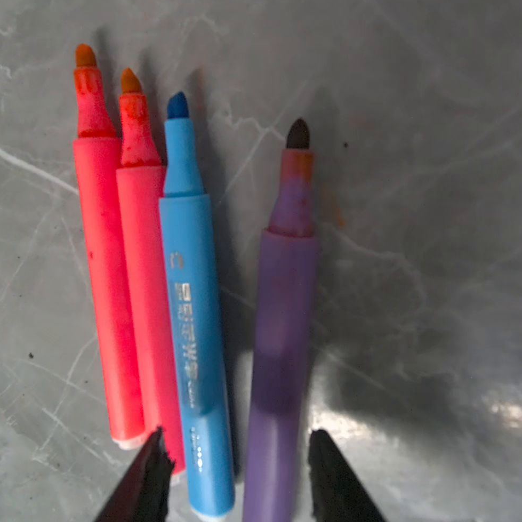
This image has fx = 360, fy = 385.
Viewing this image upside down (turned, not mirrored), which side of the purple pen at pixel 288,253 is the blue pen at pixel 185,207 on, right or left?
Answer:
right
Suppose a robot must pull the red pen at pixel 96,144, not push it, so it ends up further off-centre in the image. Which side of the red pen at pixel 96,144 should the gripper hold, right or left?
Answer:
left
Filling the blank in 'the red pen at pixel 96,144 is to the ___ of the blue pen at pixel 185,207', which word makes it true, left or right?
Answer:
left
